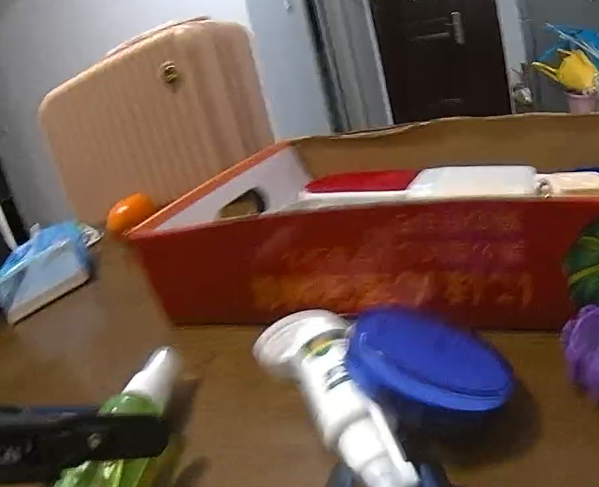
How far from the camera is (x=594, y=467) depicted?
0.444 feet

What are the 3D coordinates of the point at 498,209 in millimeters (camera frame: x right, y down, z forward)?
(82, -17, 197)

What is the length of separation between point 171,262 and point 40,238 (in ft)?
0.938

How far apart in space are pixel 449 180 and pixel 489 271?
0.435 feet

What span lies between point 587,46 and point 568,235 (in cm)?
239.5

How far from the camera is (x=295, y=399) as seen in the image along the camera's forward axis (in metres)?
0.223

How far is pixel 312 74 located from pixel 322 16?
71.8cm

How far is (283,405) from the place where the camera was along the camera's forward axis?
222 millimetres

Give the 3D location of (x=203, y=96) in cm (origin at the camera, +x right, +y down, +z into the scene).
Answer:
(-11.6, -17.6, 56.0)

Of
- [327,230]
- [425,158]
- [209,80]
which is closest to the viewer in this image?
[327,230]

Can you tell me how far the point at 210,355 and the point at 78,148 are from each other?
0.496 meters

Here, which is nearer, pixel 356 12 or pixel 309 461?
pixel 309 461

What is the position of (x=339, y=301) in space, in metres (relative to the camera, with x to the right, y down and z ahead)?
(0.021, 0.030, 0.258)

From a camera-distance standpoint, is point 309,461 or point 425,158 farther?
point 425,158

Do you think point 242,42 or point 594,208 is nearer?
point 594,208

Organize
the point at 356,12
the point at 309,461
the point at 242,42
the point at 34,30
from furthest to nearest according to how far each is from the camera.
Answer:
the point at 356,12 → the point at 34,30 → the point at 242,42 → the point at 309,461

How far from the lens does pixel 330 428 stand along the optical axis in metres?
0.142

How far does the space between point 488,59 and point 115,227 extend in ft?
14.524

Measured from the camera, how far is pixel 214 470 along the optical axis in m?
0.193

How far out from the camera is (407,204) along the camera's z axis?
216 millimetres

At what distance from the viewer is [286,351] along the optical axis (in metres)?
0.227

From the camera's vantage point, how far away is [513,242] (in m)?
0.200

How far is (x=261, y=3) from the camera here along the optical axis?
2791 mm
